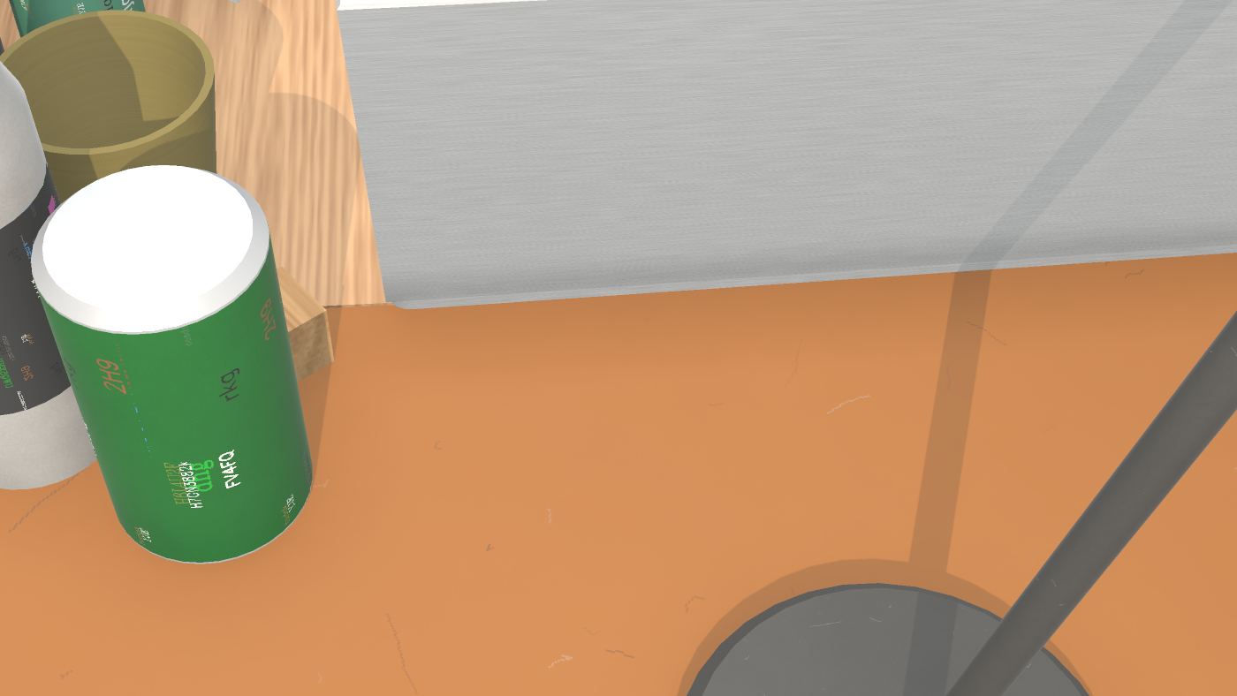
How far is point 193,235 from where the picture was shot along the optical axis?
449 mm

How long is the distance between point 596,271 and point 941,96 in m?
0.159

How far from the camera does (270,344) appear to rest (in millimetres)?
468

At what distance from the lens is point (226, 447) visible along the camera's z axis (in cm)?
47.7

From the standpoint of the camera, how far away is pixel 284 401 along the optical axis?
0.491 metres

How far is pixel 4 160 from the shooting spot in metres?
0.447

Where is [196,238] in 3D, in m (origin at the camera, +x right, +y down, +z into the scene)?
(-0.119, -0.031, 0.448)

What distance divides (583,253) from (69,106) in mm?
198

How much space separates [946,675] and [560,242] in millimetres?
192

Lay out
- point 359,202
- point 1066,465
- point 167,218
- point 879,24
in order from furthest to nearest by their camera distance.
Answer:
point 359,202 > point 1066,465 > point 167,218 > point 879,24

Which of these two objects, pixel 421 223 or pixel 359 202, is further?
pixel 359 202

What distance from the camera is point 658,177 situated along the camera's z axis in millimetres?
503

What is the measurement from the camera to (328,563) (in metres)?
0.523

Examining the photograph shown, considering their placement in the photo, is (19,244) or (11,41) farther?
(11,41)

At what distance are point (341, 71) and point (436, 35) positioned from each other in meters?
0.294

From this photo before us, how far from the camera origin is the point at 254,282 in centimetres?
44.6

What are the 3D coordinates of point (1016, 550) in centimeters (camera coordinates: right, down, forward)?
(13.4, 6.8, 53.6)
